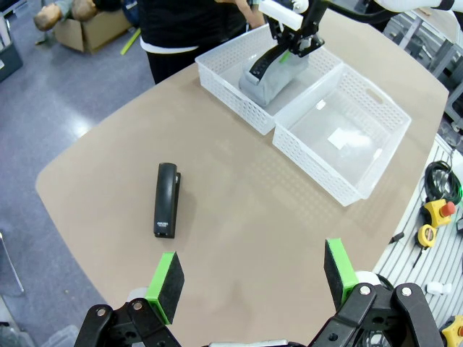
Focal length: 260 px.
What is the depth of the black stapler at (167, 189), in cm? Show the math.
Physical size ~ 11.8 cm
Edges: (162, 237), (170, 163)
Size in pixels = sqrt((170 - 162)**2 + (237 - 163)**2) = 74 px
Depth = focal length * physical size / size in pixels = 260 * 11.8 / 74 = 41.5 cm
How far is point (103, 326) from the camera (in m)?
0.079
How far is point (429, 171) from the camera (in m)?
0.693
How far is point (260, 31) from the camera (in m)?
0.586
